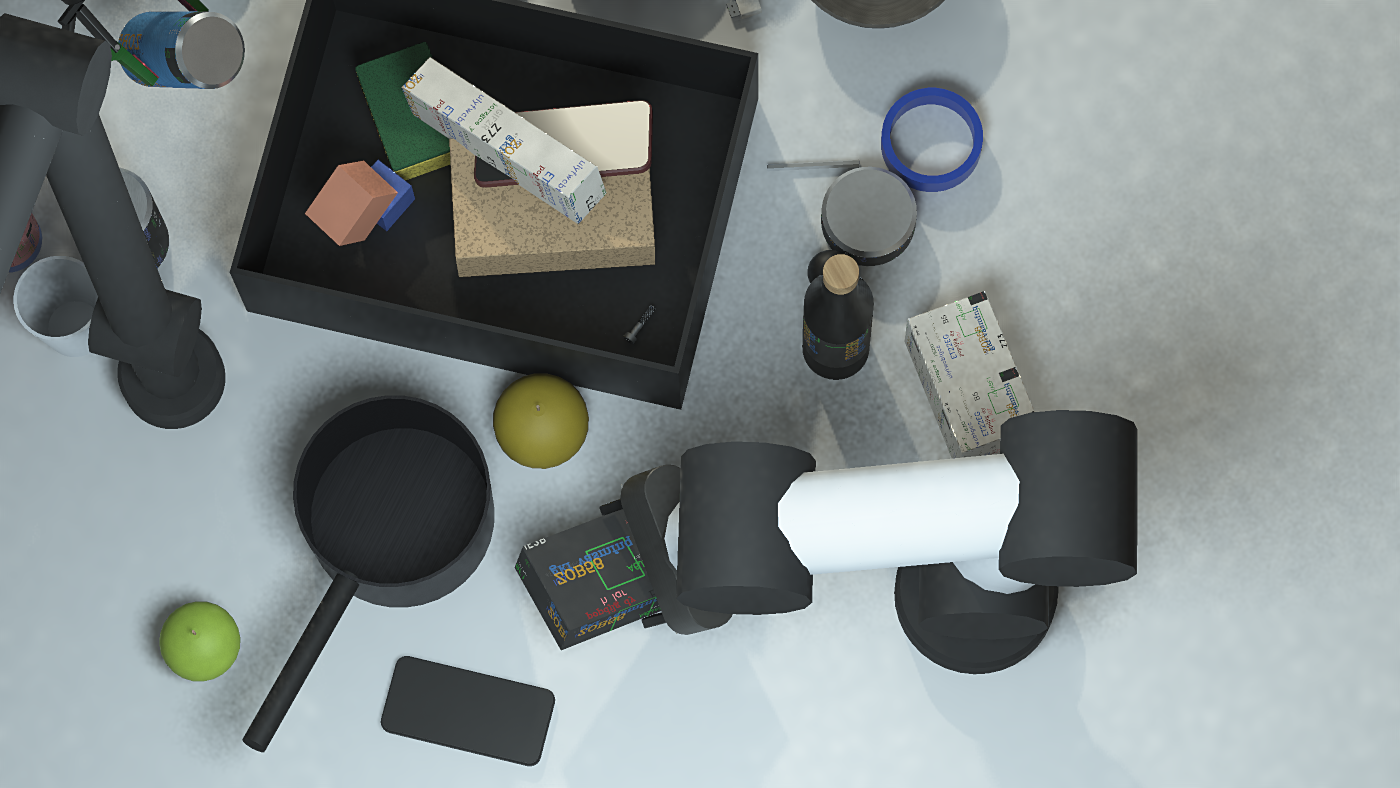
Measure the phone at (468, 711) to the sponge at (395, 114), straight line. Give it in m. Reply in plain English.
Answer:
Just about 0.54 m.
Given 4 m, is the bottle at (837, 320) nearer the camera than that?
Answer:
Yes.
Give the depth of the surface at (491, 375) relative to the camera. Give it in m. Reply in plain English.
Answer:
Depth: 3.50 m.
